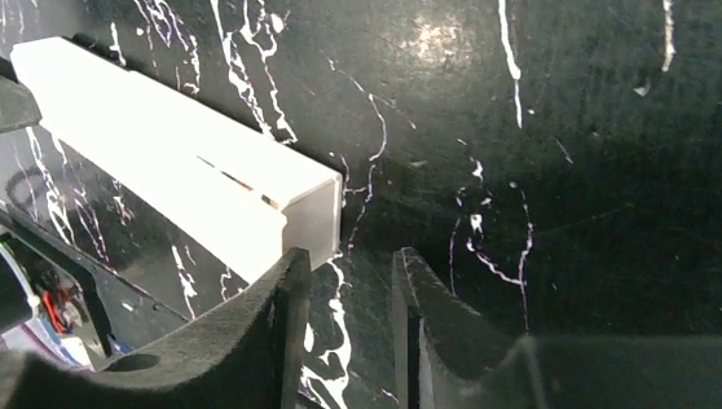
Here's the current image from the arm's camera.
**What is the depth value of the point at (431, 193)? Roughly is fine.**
about 14 cm

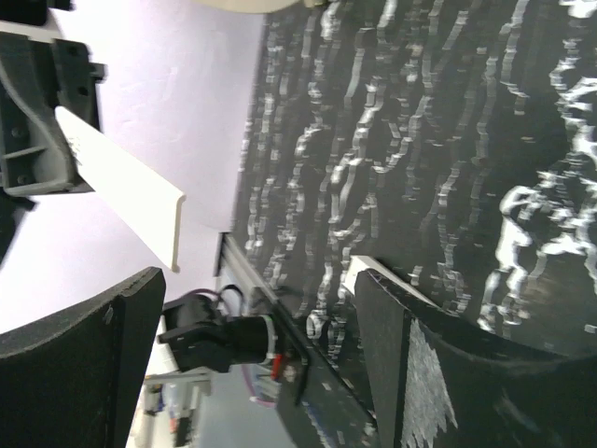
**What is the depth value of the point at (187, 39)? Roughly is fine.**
about 68 cm

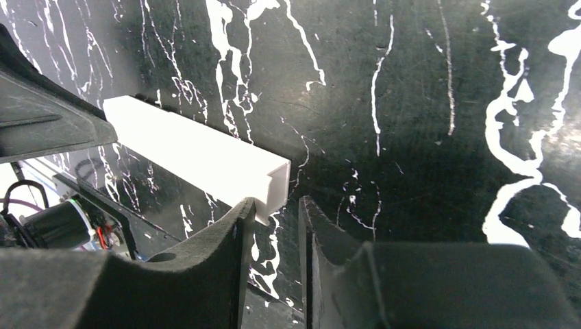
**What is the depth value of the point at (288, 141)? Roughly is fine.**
about 16 cm

